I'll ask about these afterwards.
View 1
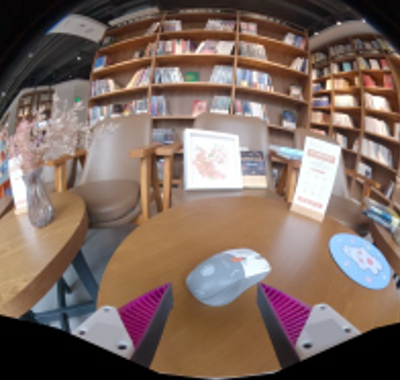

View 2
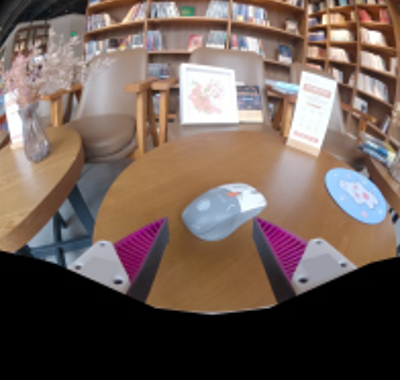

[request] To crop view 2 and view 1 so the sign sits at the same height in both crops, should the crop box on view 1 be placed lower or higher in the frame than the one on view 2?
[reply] Lower
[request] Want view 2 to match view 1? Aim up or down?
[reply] Up
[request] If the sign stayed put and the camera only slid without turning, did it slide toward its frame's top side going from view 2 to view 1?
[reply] Yes
